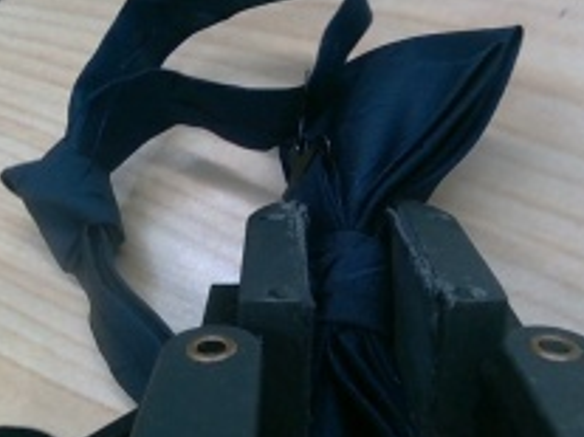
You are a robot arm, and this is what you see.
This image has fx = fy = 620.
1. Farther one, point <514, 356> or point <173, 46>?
The farther one is point <173, 46>.
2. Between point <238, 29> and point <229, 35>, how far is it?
About 3 millimetres apart.
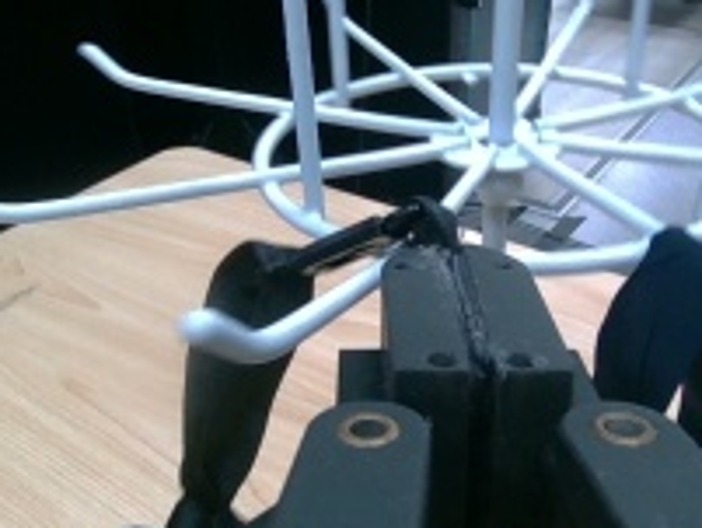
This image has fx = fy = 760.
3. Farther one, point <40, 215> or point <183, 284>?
The farther one is point <183, 284>.
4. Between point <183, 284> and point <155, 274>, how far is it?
About 23 millimetres apart.
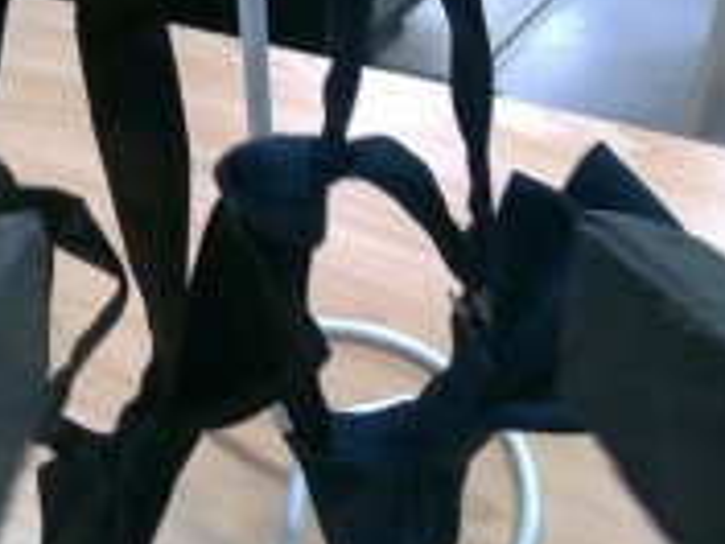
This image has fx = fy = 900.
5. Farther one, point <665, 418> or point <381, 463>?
The farther one is point <381, 463>.
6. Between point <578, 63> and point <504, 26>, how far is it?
About 219 millimetres apart.
